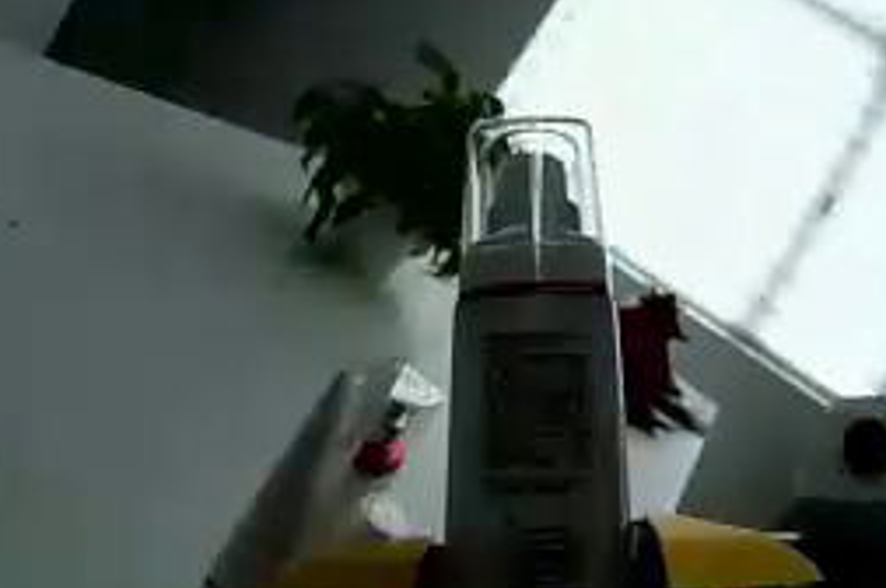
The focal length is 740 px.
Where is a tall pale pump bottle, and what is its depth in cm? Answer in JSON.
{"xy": [534, 470], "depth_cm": 10.7}
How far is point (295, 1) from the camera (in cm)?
300.6
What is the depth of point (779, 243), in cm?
236.1
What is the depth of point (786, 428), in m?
2.15
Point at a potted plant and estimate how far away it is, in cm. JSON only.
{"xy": [393, 155], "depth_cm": 108.0}
